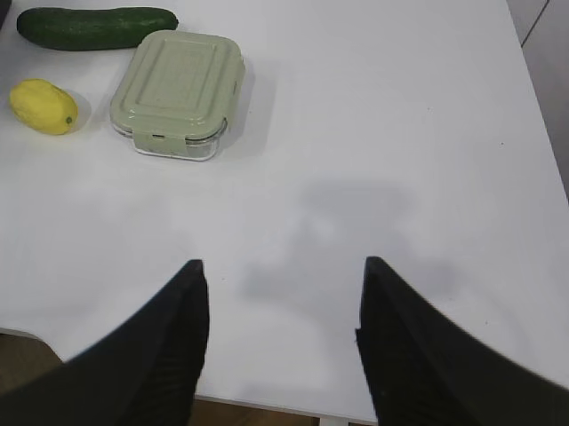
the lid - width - 10.6 centimetres
